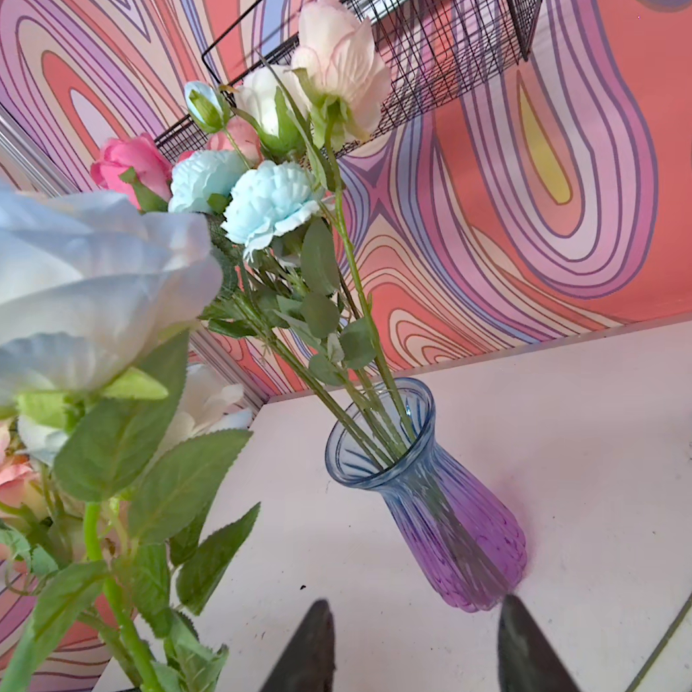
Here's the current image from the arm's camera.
Suppose someone nudged the pink rose at pixel (135, 152) farther from the gripper. In the camera's view, would it shift left or right? Left.
To keep a tool well away from the purple vase, on which side of the pink rose at pixel (135, 152) should it wait, right or left in the image? Left.
Which direction in the camera image, left or right, would you advise sending the gripper so it ends up farther from the purple vase? Left.
